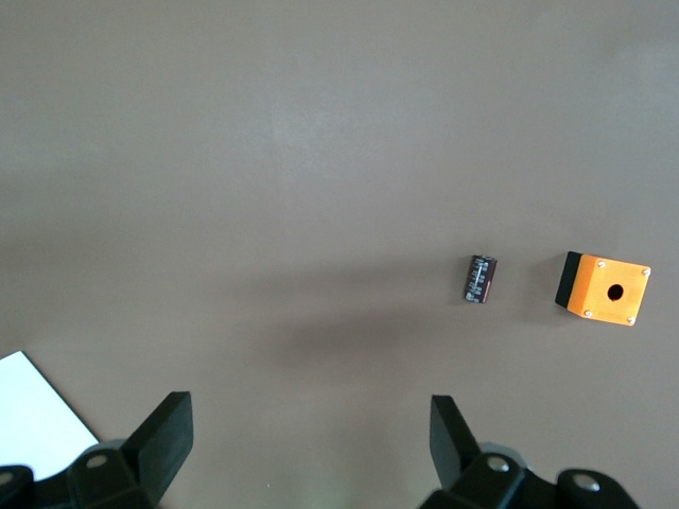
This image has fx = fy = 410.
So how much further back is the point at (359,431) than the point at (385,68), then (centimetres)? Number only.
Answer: 8.4
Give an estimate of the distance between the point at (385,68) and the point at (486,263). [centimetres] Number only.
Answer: 28.4
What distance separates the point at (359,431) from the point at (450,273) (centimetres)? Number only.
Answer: 26.8
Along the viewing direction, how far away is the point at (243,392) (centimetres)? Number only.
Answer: 58.8
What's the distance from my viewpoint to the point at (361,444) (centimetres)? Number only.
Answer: 60.6
